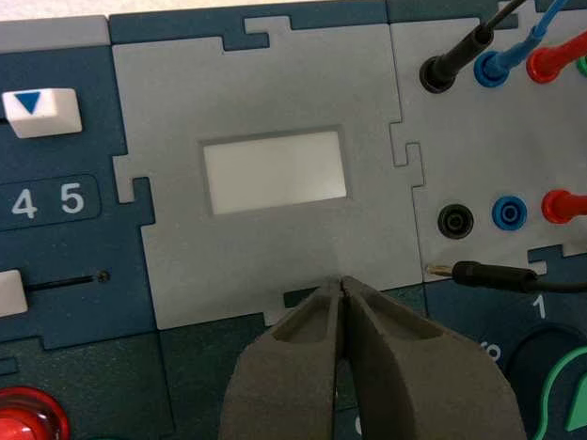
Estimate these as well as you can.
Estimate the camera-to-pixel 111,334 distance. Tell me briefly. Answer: About 14.2 cm from the camera.
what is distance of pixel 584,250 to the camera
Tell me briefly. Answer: Around 16.1 cm.
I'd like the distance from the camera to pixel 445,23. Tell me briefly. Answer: Roughly 15.2 cm.
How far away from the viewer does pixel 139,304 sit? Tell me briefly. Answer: The depth is 14.3 cm.
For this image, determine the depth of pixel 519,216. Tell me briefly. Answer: Estimated at 15.5 cm.
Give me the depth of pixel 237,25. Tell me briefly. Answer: It's about 14.4 cm away.
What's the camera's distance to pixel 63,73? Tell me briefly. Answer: About 13.9 cm.
